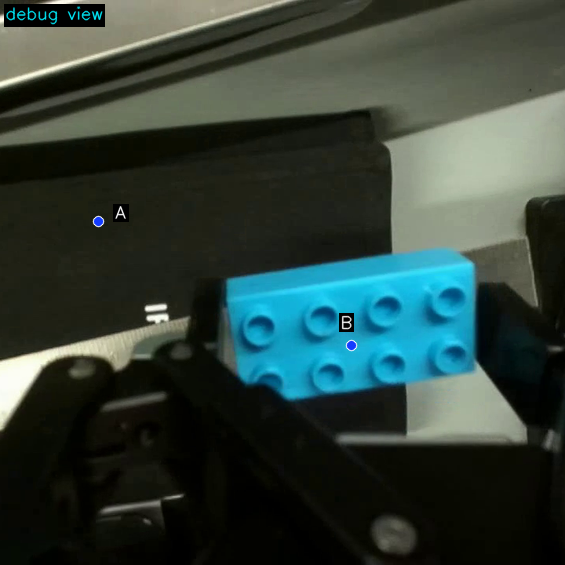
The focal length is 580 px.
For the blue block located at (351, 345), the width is 1.4 inches.
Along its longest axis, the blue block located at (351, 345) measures 2.7 inches.
